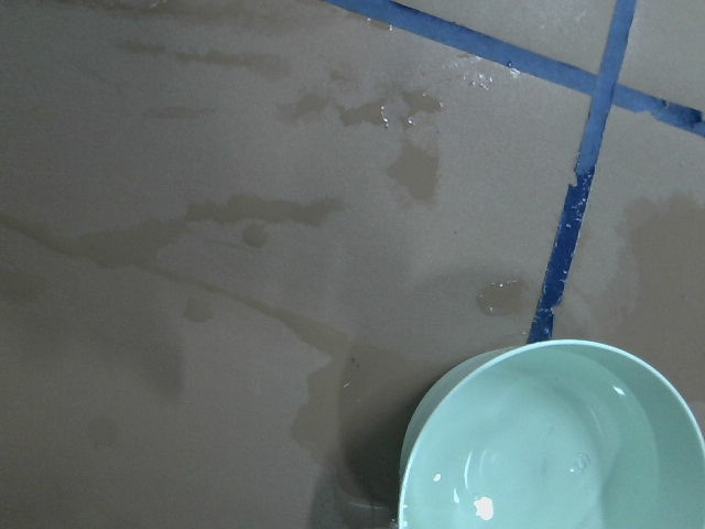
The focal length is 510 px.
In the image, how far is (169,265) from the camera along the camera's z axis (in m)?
0.202

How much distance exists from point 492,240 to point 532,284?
27 millimetres

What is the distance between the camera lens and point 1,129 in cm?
19.3

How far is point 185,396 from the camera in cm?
20.4

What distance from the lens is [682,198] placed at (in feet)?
0.769

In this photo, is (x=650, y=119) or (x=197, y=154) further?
(x=650, y=119)

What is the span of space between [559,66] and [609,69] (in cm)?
2.4

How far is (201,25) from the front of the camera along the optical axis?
0.203 metres

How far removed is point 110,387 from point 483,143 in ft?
0.596

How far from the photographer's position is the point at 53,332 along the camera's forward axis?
19.6 centimetres

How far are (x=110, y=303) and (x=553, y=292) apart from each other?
18.5 cm

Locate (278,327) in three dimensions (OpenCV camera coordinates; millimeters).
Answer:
(-30, 25, 209)

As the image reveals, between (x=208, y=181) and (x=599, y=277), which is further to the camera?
(x=599, y=277)

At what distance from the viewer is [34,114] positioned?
194mm

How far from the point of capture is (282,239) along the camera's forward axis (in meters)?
0.209

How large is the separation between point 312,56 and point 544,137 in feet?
0.347

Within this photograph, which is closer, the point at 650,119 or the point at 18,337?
the point at 18,337

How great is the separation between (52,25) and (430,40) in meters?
0.149

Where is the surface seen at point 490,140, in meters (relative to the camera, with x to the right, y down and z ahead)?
(0.059, -0.055, 0.221)

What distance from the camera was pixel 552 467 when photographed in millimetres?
217

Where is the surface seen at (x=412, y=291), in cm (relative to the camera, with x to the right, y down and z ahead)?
(2.5, 1.0, 21.7)
